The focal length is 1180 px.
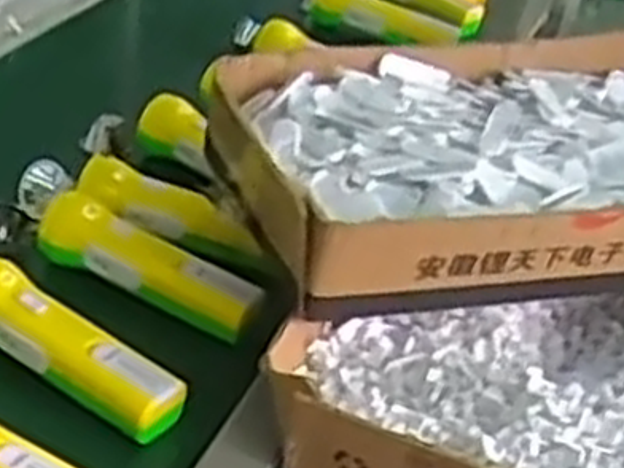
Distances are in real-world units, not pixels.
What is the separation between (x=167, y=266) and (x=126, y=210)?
0.080 meters

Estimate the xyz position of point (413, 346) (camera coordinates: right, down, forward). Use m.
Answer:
(0.065, 0.072, 0.752)

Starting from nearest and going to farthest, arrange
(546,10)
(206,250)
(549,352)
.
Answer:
(549,352), (206,250), (546,10)

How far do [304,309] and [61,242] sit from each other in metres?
0.225

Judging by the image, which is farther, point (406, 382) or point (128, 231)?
point (128, 231)

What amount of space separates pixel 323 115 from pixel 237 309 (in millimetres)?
144

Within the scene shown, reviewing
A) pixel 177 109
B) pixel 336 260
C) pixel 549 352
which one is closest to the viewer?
pixel 336 260

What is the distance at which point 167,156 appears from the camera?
1010 mm

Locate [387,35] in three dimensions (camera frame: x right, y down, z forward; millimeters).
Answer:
(84, -220, 1332)

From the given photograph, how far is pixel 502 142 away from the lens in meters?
0.804

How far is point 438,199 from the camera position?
73.7 cm

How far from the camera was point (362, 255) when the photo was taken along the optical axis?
26.68 inches

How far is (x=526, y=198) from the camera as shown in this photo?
0.760m

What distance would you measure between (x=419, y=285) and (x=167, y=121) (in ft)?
1.270

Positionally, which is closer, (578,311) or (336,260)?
(336,260)

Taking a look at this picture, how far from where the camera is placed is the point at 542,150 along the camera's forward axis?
0.821m

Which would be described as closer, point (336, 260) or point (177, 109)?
point (336, 260)

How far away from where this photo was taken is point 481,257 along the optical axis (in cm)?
70.7

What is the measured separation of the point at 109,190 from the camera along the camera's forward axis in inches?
34.71

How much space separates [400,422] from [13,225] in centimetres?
36.1

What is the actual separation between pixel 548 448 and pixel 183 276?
0.949 feet

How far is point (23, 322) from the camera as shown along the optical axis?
734 mm

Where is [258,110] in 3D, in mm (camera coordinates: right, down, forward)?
(-38, -87, 840)
